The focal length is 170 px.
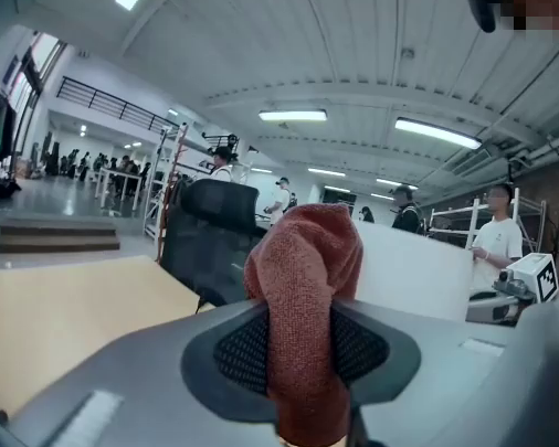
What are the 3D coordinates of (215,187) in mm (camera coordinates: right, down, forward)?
(-244, -137, 613)

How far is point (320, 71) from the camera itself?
1618 mm

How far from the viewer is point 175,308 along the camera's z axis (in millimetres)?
436

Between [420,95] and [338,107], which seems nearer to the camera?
[420,95]

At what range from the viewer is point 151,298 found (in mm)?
437

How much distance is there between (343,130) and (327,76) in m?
1.503

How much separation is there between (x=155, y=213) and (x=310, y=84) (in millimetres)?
3350

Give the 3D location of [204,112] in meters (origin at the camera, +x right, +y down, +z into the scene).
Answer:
(-1.645, -2.356, 3.022)

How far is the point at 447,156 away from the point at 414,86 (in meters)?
2.031

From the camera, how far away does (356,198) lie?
5.124 meters

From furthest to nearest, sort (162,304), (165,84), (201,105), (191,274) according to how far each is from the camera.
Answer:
(201,105)
(165,84)
(191,274)
(162,304)

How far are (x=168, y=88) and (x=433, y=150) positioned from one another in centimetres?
520.3

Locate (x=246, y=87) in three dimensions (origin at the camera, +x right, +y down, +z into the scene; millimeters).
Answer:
(-609, -2313, 2347)

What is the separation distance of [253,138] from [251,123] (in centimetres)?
61.0

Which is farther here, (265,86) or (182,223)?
(265,86)

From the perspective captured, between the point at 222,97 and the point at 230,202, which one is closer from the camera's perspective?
the point at 230,202

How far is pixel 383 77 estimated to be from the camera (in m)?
1.343

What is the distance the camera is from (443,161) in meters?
2.480

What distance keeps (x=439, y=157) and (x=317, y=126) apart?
2724mm

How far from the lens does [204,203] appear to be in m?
0.591

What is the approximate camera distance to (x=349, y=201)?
16.954 ft

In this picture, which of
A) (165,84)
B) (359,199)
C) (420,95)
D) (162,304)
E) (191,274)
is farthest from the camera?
(359,199)

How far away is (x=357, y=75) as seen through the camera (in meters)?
1.482
